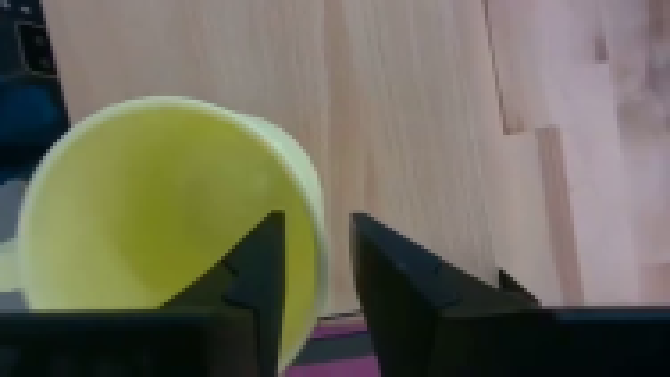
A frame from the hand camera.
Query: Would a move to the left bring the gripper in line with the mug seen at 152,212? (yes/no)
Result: yes
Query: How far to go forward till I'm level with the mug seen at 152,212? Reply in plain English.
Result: Roughly 3.3 centimeters ahead of the tips.
